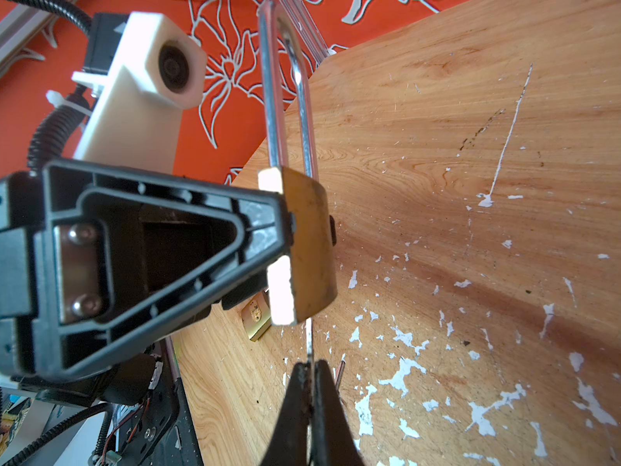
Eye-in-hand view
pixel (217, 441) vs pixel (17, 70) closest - pixel (217, 441)
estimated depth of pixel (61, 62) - 47.8 cm
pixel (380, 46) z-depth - 54.8 cm
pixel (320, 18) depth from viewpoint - 67.3 cm
